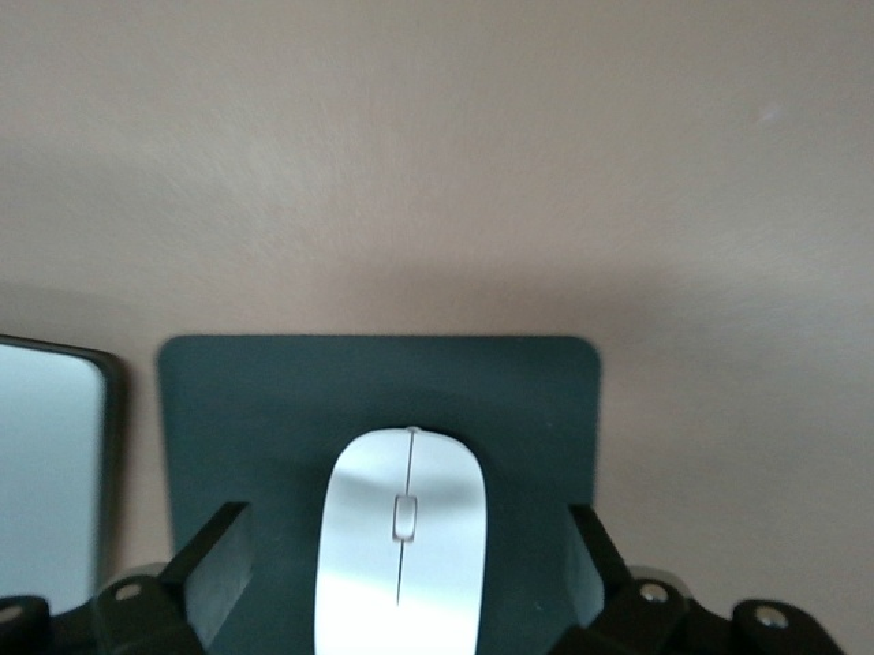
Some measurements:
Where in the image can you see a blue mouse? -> I don't see the blue mouse anywhere in the frame.
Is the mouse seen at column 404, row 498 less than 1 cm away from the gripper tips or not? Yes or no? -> no
